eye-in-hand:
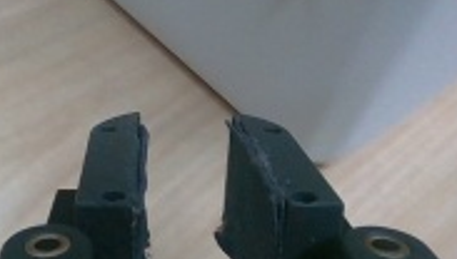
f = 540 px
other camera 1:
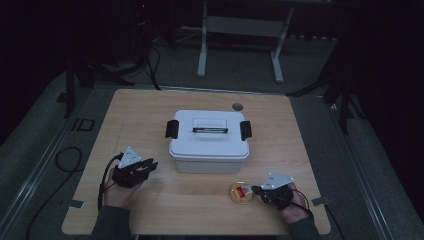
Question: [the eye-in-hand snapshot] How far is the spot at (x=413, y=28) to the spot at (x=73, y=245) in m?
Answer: Approx. 0.107 m

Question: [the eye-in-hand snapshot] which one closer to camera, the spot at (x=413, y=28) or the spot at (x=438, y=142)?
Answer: The spot at (x=413, y=28)

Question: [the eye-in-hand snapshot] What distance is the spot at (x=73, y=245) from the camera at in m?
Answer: Approx. 0.070 m

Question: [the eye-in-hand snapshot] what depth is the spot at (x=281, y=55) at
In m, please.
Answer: Approx. 0.169 m

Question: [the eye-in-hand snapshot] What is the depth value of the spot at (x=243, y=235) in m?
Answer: Approx. 0.097 m

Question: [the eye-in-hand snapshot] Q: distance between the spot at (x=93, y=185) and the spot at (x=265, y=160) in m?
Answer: Approx. 0.029 m

